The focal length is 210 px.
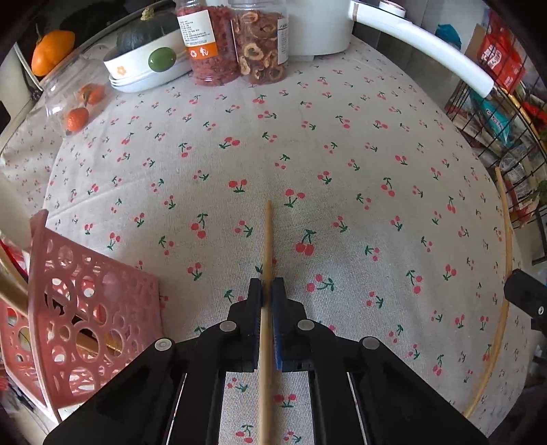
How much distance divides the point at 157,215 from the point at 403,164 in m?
0.22

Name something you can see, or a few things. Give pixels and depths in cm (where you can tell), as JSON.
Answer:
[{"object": "cherry-print counter", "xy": [342, 171], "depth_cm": 15.5}, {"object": "pink perforated plastic basket", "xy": [85, 308]}, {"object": "thin bamboo chopstick", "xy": [267, 246], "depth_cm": 13.7}]

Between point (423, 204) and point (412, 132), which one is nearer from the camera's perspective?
point (423, 204)

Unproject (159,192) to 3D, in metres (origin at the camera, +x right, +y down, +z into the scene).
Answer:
(-0.089, -0.032, 0.155)

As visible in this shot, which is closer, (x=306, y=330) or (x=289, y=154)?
(x=306, y=330)

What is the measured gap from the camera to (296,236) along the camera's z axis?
5.48 inches

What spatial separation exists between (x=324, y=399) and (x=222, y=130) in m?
0.20

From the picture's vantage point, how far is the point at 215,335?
0.233ft

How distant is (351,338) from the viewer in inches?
4.48

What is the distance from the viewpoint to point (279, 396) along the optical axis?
10.3 centimetres

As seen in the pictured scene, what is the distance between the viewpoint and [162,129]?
0.590 ft

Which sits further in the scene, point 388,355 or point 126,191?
point 126,191

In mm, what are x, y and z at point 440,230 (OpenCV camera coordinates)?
(147, -1, 134)

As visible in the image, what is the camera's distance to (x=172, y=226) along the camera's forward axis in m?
0.14

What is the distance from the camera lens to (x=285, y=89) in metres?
0.19

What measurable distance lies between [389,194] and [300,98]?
132mm

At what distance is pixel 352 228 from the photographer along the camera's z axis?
0.457ft

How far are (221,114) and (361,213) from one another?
6.22 inches
